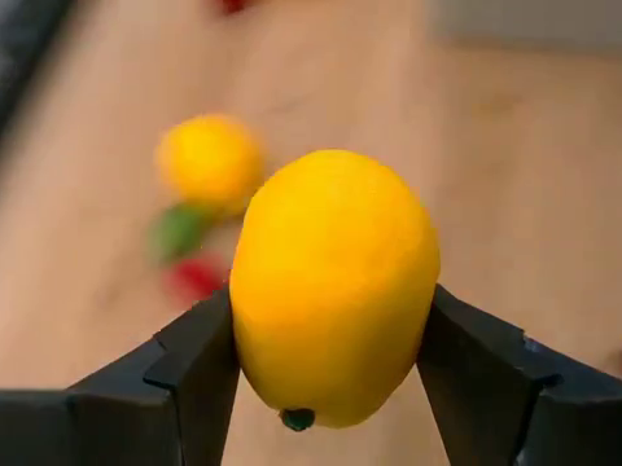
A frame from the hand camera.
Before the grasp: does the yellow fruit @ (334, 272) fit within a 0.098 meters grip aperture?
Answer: yes
